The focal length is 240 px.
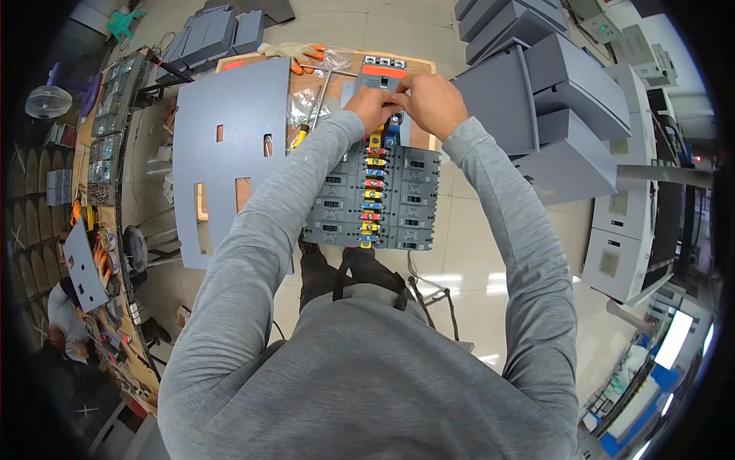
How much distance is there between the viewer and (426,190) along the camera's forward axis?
19.98 inches

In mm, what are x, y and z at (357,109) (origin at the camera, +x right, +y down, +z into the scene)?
(-21, -183, 350)

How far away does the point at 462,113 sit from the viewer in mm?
269

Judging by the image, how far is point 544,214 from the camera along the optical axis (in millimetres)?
232

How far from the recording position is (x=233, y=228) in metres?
0.262

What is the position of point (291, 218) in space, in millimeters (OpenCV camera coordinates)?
(-105, -5, 304)

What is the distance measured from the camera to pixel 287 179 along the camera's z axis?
0.982 feet

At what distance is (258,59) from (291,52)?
0.339 feet

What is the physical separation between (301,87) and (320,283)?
57.4cm

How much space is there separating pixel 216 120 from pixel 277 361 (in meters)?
0.659

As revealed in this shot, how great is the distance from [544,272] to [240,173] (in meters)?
0.685

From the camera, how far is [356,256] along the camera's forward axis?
1112 mm

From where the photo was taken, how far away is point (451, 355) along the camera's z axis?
0.244 metres

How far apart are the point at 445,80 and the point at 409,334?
0.357m

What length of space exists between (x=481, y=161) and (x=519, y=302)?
7.06 inches

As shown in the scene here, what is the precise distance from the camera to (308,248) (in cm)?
120.2

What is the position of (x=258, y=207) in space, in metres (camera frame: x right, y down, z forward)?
(-0.144, -0.020, 0.280)

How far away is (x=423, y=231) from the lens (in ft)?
1.712
